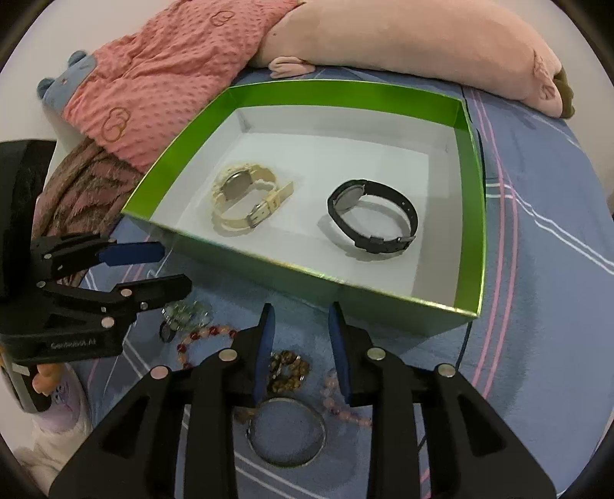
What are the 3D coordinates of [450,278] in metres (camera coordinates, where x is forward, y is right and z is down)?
(0.159, 0.116, 0.022)

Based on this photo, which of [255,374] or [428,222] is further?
[428,222]

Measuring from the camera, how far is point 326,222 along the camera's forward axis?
0.676ft

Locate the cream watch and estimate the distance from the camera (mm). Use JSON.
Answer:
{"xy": [245, 195], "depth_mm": 240}

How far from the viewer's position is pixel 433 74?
0.28m

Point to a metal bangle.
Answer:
(288, 432)

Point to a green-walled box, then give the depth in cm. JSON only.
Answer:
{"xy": [470, 180], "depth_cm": 13.3}

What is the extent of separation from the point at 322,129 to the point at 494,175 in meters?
0.21

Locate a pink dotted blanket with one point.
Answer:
(161, 69)

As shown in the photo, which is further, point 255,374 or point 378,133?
point 378,133

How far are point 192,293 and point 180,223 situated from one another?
0.298ft

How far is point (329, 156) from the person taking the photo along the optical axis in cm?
24.4

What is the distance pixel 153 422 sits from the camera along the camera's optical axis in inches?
1.61

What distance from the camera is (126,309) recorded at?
102 millimetres

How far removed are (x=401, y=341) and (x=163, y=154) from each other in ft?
0.90

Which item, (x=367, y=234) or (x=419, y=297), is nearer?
(x=419, y=297)

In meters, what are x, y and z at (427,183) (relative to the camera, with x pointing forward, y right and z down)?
(0.204, 0.123, -0.066)

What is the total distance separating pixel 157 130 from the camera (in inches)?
10.84

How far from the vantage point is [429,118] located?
19.0 cm

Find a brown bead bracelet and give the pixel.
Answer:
(288, 370)

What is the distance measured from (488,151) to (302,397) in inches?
12.39

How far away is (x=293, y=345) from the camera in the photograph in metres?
0.17

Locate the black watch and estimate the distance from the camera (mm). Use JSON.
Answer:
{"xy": [370, 216], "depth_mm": 200}
